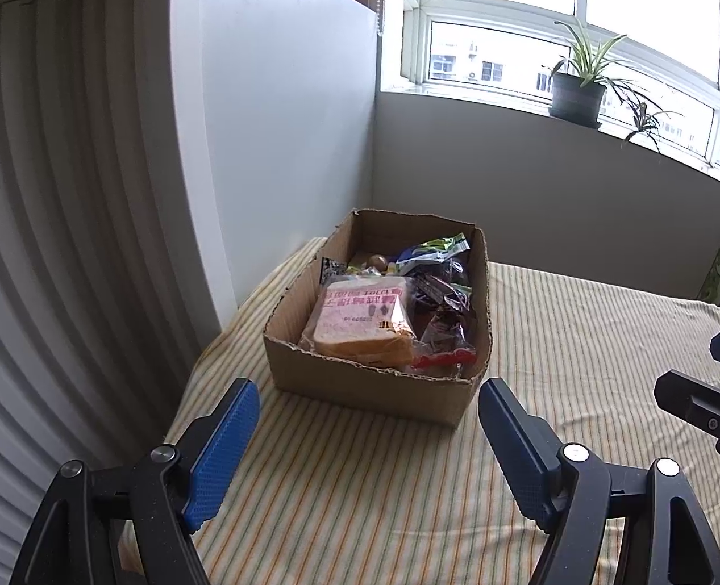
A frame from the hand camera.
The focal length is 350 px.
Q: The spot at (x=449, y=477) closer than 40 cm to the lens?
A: yes
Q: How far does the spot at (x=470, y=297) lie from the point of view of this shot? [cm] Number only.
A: 35.6
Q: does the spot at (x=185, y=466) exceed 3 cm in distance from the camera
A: yes
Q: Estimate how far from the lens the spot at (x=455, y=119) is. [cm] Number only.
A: 72.1
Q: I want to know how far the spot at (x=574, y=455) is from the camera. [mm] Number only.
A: 66
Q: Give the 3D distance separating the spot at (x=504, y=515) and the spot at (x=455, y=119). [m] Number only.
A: 0.779
